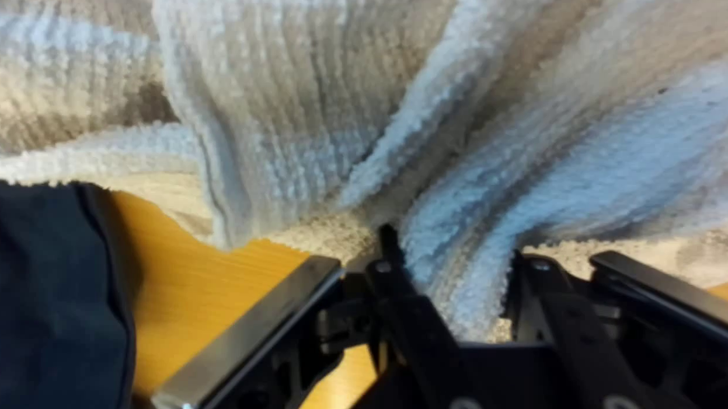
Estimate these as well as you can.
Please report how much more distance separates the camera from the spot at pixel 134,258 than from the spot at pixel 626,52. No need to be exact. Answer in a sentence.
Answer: The difference in camera distance, the spot at pixel 134,258 minus the spot at pixel 626,52, is 60 millimetres.
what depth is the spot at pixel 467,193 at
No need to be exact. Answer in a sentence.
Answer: The estimated depth of the spot at pixel 467,193 from the camera is 128 millimetres.
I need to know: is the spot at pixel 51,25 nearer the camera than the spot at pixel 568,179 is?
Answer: yep
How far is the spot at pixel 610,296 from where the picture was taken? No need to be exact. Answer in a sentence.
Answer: Measured from the camera, the spot at pixel 610,296 is 118 millimetres away.
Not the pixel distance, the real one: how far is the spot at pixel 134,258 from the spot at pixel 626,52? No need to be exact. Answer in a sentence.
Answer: The distance from the spot at pixel 134,258 to the spot at pixel 626,52 is 186 millimetres.
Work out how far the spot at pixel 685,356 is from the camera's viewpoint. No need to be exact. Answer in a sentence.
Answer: From the viewpoint of this photo, the spot at pixel 685,356 is 102 millimetres away.
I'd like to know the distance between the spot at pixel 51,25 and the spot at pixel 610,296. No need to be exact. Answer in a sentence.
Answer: The vector from the spot at pixel 51,25 to the spot at pixel 610,296 has a length of 160 millimetres.
